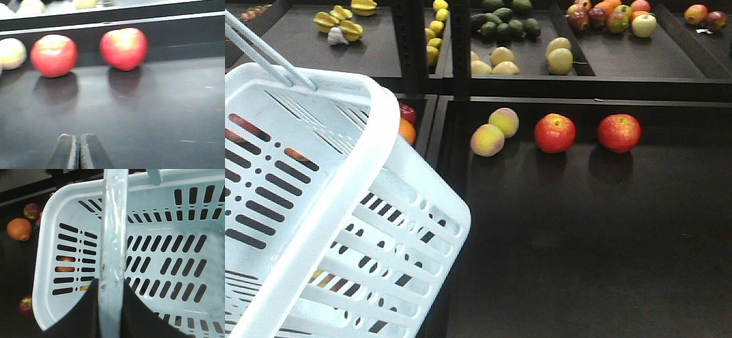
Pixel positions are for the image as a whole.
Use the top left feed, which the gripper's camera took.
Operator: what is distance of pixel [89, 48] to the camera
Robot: 818 millimeters
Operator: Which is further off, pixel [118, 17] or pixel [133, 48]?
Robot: pixel [118, 17]
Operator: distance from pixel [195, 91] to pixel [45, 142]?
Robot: 300 millimeters
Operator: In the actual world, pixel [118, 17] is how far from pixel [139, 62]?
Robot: 233 millimeters
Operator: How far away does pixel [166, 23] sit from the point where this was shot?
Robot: 798 millimeters
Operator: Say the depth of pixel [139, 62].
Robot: 719 millimeters
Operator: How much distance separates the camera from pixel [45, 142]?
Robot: 525 millimeters
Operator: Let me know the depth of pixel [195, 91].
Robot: 637 millimeters
